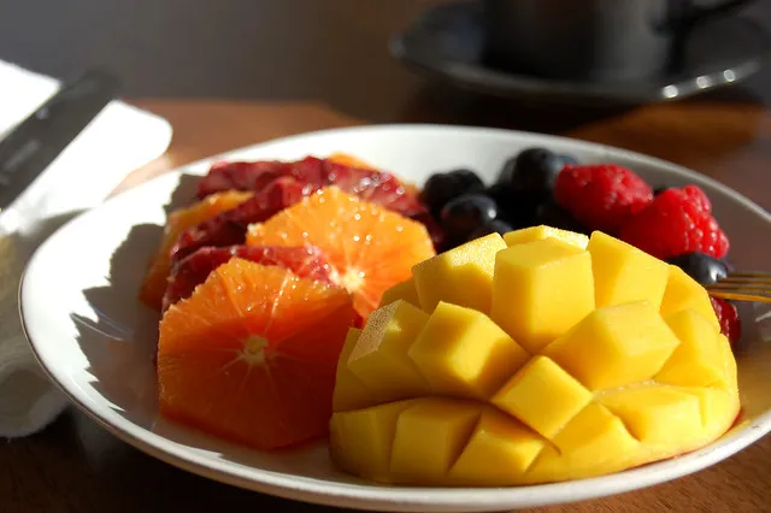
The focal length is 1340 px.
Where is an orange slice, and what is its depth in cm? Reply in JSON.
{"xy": [254, 354], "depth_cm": 32.4}
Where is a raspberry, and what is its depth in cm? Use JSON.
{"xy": [676, 225], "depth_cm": 37.3}
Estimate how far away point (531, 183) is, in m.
0.41
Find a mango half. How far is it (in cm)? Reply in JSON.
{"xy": [533, 367], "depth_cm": 28.4}
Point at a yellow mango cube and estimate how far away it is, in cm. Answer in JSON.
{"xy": [616, 346], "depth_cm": 28.3}
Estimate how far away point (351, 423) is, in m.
0.30
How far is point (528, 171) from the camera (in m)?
0.41
